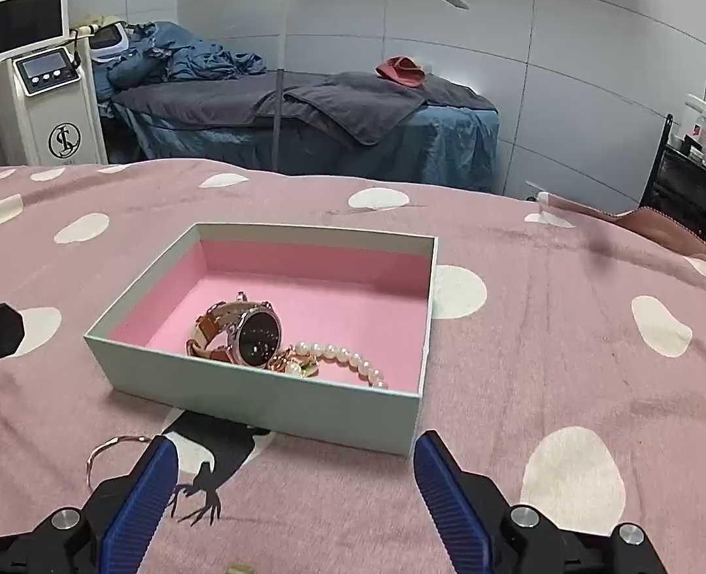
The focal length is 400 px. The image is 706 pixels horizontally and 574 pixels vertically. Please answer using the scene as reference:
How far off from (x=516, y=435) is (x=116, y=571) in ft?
0.657

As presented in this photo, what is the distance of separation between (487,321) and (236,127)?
1003 mm

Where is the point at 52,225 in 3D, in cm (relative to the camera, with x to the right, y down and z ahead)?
(-37.4, -9.1, 40.1)

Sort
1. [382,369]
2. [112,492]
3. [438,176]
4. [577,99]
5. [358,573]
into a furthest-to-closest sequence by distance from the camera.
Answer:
1. [577,99]
2. [438,176]
3. [382,369]
4. [358,573]
5. [112,492]

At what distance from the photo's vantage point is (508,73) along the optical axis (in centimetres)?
115.7

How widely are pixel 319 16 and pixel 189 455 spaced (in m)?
1.900

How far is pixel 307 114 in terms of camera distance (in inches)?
33.65

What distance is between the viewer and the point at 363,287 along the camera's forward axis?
31.6 centimetres

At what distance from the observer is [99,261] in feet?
1.122

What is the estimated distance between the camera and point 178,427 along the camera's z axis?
20.7 cm

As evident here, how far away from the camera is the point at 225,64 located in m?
1.527

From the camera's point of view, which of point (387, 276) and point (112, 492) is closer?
point (112, 492)

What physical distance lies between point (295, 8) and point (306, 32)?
0.510 ft

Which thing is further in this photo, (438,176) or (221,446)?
(438,176)

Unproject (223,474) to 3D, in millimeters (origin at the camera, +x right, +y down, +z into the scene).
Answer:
(-65, 96, 182)

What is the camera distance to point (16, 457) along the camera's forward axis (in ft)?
0.530

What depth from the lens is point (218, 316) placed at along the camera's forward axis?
27.4 cm

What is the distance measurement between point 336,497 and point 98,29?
2.465 meters

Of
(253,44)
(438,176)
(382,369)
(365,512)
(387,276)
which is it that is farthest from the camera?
(253,44)

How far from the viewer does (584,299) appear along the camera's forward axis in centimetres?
29.4

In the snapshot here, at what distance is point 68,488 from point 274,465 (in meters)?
0.120

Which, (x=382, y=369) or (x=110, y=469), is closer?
(x=110, y=469)

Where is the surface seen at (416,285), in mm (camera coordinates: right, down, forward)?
(49, -2, 307)
